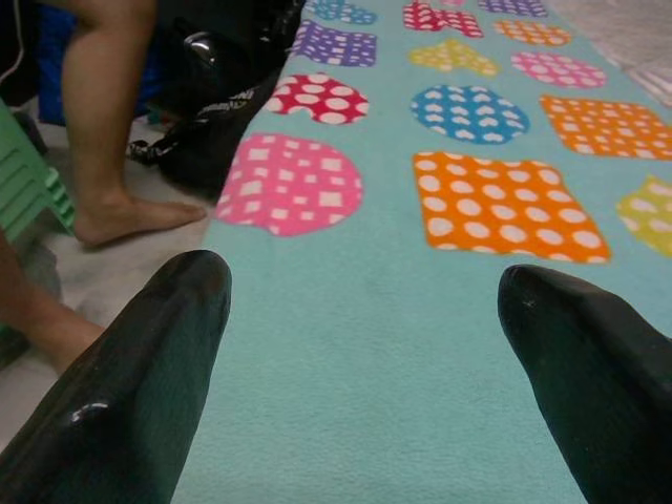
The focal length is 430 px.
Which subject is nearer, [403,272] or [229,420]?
[229,420]

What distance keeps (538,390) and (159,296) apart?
7.6 cm

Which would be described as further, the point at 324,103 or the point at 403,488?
the point at 324,103

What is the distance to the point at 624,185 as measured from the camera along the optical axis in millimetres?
396

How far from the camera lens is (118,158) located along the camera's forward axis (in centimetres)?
78.1

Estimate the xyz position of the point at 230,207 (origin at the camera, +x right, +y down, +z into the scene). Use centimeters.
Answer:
(-8.4, -3.4, 32.7)

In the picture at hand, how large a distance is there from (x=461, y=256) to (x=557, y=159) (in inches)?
7.81

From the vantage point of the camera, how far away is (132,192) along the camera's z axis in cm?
97.4

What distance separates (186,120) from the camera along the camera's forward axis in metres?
1.028

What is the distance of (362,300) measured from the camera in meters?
0.268

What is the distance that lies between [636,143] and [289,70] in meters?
0.399

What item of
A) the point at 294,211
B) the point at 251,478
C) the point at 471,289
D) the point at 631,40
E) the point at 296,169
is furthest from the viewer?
the point at 631,40

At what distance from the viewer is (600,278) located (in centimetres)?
29.9

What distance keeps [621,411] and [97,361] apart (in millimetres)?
76

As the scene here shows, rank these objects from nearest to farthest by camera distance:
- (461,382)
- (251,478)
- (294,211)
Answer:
(251,478) < (461,382) < (294,211)

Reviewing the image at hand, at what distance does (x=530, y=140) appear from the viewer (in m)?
0.446

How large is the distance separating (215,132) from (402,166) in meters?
0.610

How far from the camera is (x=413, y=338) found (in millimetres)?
249

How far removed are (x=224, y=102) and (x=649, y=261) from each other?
818 millimetres

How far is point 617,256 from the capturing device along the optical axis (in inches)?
12.54

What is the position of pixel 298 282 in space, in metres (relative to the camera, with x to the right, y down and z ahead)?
(-0.027, 0.020, 0.274)

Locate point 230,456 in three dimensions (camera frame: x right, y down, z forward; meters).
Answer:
(-0.050, 0.092, 0.193)
